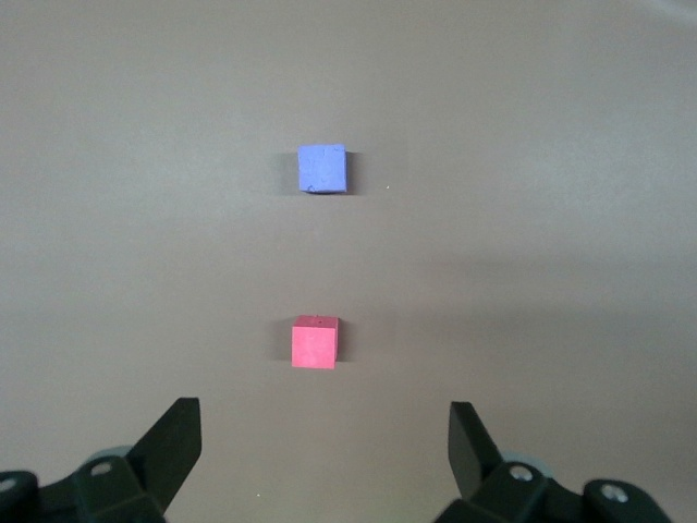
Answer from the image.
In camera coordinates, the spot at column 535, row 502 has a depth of 0.10 m.
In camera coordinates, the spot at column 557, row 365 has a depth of 0.64 m.
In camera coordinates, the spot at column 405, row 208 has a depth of 0.62 m.
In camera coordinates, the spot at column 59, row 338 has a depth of 0.66 m.
